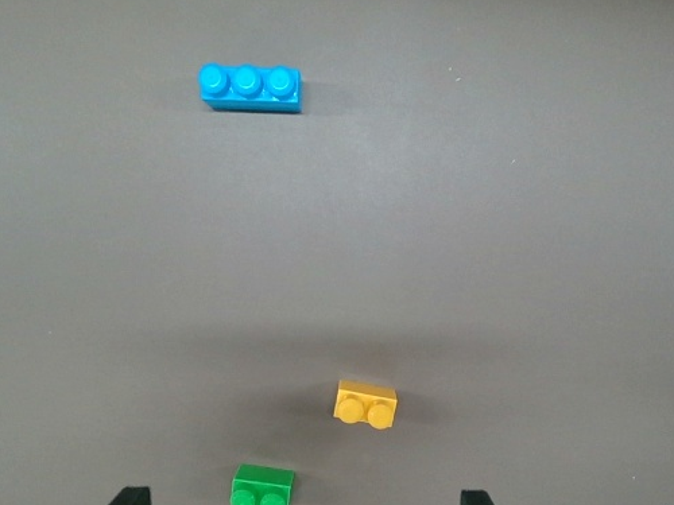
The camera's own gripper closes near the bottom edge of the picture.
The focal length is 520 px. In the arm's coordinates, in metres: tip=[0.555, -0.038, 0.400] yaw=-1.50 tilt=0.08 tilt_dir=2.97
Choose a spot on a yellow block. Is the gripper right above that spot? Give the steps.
Yellow block: at (361, 401)
Spot straight below the gripper: (339, 297)
Offset right in the image: about 0.022 m
Offset up in the image: about -0.103 m
Image right, in the arm's axes = (cos(yaw), sin(yaw)) = (cos(-1.50), sin(-1.50)) = (0.071, -0.997)
Image up, in the arm's axes = (-sin(yaw), cos(yaw)) = (0.997, 0.071)
Move = offset right * image right + offset up * image up = 0.022 * (0.071, -0.997) + (-0.103) * (0.997, 0.071) = (-0.101, -0.029) m
Target = tip + move = (0.555, -0.038) + (-0.101, -0.029) = (0.454, -0.067) m
Length of the move = sqrt((-0.101)^2 + (-0.029)^2) = 0.105 m
Lined up (within 0.02 m)? 0.105 >= 0.02, so no
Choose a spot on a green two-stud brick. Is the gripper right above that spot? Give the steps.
Green two-stud brick: at (260, 486)
Spot straight below the gripper: (339, 297)
Offset right in the image: about -0.087 m
Offset up in the image: about -0.195 m
Image right, in the arm's axes = (cos(yaw), sin(yaw)) = (cos(-1.50), sin(-1.50)) = (0.071, -0.997)
Image up, in the arm's axes = (-sin(yaw), cos(yaw)) = (0.997, 0.071)
Move = offset right * image right + offset up * image up = -0.087 * (0.071, -0.997) + (-0.195) * (0.997, 0.071) = (-0.201, 0.073) m
Target = tip + move = (0.555, -0.038) + (-0.201, 0.073) = (0.354, 0.035) m
Length of the move = sqrt((-0.201)^2 + 0.073^2) = 0.214 m
Lined up (within 0.02 m)? 0.214 >= 0.02, so no
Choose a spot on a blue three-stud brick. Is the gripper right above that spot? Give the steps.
Blue three-stud brick: at (246, 88)
Spot straight below the gripper: (339, 297)
Offset right in the image: about -0.083 m
Offset up in the image: about 0.207 m
Image right, in the arm's axes = (cos(yaw), sin(yaw)) = (cos(-1.50), sin(-1.50)) = (0.071, -0.997)
Image up, in the arm's axes = (-sin(yaw), cos(yaw)) = (0.997, 0.071)
Move = offset right * image right + offset up * image up = -0.083 * (0.071, -0.997) + 0.207 * (0.997, 0.071) = (0.200, 0.097) m
Target = tip + move = (0.555, -0.038) + (0.200, 0.097) = (0.755, 0.059) m
Length of the move = sqrt(0.200^2 + 0.097^2) = 0.222 m
Lined up (within 0.02 m)? 0.222 >= 0.02, so no
